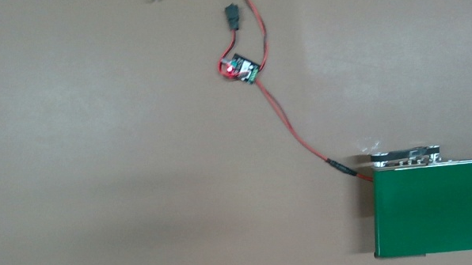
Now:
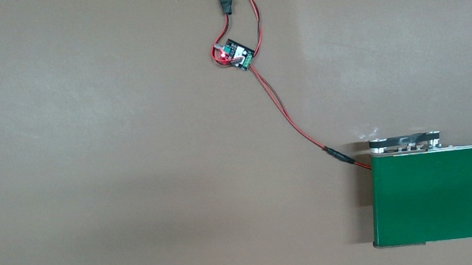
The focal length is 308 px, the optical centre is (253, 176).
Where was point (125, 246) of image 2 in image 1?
[131, 253]
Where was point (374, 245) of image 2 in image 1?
[376, 256]
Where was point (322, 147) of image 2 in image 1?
[325, 159]
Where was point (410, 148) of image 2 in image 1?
[411, 162]
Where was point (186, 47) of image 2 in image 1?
[194, 61]
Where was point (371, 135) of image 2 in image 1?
[373, 148]
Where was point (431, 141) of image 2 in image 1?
[431, 156]
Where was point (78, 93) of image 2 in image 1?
[89, 104]
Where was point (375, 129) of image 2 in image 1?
[377, 142]
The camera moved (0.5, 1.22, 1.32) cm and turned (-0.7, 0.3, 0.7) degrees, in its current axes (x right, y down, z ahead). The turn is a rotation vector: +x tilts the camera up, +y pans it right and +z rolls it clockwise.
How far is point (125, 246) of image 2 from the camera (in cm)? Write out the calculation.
Match in image 1: (131, 253)
Lens distortion: small
Corrected for the turn = (131, 253) rotated by (0.7, -0.3, -0.7) degrees = (130, 251)
Shift in x = 130 - 125 = 5 px, too small to triangulate
Estimated depth ~ 58.5 cm
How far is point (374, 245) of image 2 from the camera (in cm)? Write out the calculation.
Match in image 1: (376, 256)
Lens distortion: small
Corrected for the turn = (376, 256) rotated by (0.7, -0.3, -0.7) degrees = (375, 250)
Shift in y = 250 - 245 = 5 px, too small to triangulate
Estimated depth ~ 51.1 cm
